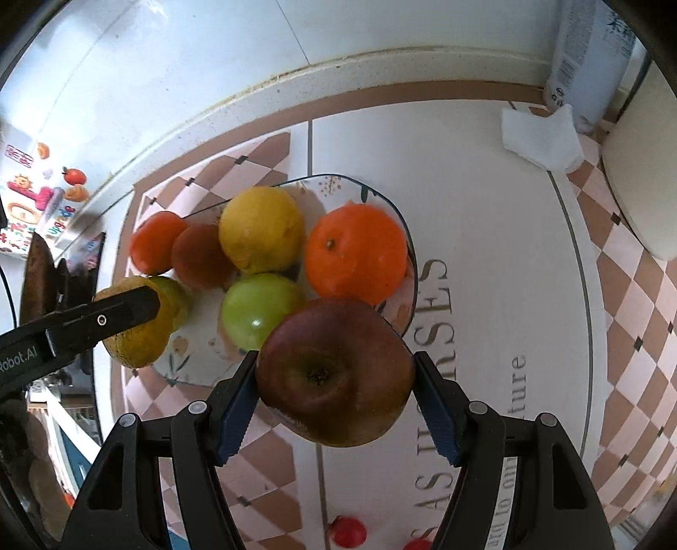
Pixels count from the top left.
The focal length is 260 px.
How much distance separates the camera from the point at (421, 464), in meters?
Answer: 0.154 m.
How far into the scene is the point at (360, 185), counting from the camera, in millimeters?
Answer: 178 mm.
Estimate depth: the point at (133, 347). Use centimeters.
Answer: 11.4 cm.
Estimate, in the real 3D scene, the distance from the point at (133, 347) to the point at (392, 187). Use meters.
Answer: 0.221 m.
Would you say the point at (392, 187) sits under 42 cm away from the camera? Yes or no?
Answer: Yes.
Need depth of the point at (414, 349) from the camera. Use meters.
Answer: 0.175 m.
